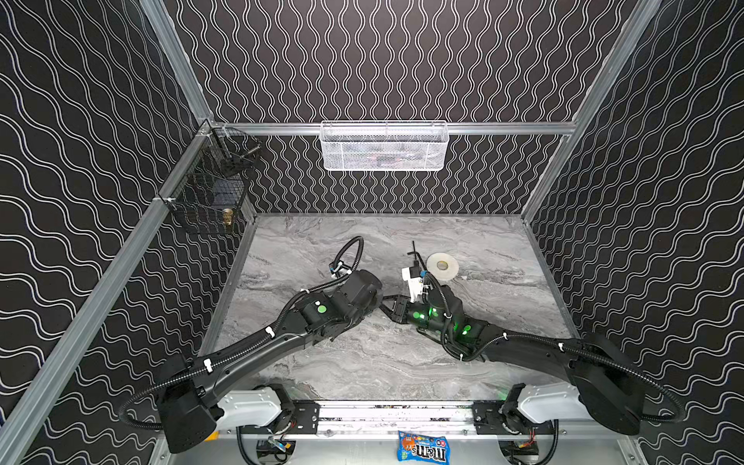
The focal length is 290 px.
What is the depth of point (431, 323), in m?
0.665
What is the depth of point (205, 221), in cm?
94.9
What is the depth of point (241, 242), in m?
1.188
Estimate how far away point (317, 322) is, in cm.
50.1
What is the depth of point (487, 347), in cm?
56.7
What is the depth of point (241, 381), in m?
0.452
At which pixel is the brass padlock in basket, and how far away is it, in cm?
(228, 212), 82.4 cm
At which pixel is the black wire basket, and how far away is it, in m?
(207, 193), 0.951 m
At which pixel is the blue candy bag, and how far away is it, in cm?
(411, 446), 70.0 cm
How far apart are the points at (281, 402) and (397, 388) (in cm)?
32.0
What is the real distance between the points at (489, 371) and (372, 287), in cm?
51.7
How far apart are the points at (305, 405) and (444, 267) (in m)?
0.633
